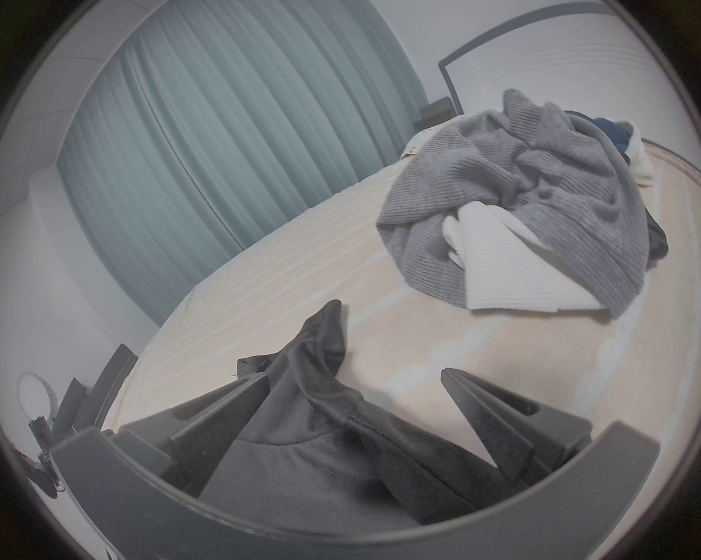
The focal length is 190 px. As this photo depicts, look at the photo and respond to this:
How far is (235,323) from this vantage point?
29.7cm

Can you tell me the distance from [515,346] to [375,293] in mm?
129

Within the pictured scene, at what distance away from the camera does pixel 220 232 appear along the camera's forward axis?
4.039ft

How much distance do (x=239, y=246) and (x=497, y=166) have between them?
1543 millimetres

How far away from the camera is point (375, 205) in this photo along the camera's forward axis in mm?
426

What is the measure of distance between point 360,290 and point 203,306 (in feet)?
1.967

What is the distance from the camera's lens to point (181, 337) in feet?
1.346

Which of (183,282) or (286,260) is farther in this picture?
(183,282)

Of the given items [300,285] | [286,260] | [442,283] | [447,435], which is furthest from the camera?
[286,260]

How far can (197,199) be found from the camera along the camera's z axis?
1.075 m

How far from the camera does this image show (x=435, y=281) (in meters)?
0.141

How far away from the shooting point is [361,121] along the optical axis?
3.269 feet

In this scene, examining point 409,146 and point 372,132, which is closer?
point 409,146

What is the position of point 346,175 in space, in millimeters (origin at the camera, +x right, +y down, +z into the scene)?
(-23, -700, 1172)

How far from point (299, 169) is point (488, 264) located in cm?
129.9

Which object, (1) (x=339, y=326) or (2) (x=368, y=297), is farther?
(2) (x=368, y=297)

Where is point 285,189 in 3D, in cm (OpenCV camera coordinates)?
(-43.4, -60.9, 116.3)

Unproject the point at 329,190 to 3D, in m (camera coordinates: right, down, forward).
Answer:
(-0.140, -0.609, 1.208)

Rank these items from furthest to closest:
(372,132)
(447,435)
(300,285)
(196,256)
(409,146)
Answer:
(196,256)
(372,132)
(409,146)
(300,285)
(447,435)

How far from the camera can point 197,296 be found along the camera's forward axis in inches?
29.53

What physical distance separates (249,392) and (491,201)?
0.209 m

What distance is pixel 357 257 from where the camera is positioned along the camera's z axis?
0.877 ft

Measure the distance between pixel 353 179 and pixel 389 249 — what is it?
3.877 feet
